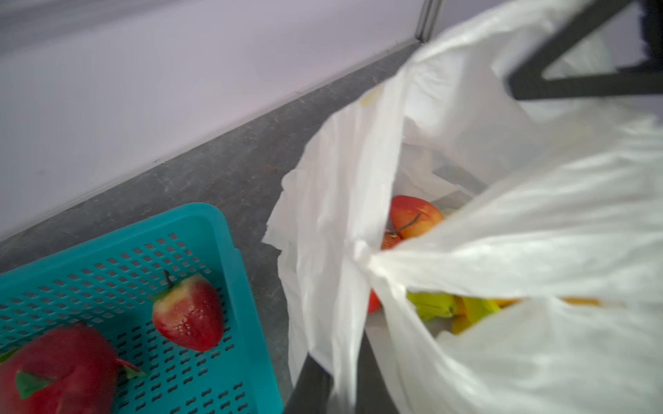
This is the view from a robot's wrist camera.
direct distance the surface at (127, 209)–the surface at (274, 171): 0.22 metres
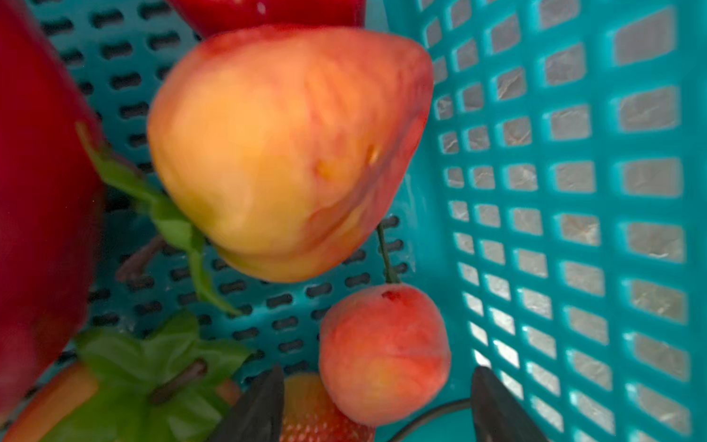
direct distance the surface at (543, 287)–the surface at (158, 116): 0.09 metres
